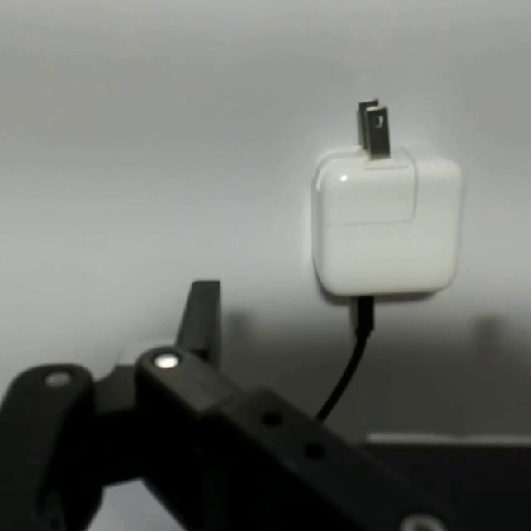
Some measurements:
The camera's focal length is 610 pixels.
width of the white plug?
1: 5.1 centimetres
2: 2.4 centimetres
1: 5.1 centimetres
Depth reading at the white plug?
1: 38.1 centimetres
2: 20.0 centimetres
2: 20.0 centimetres
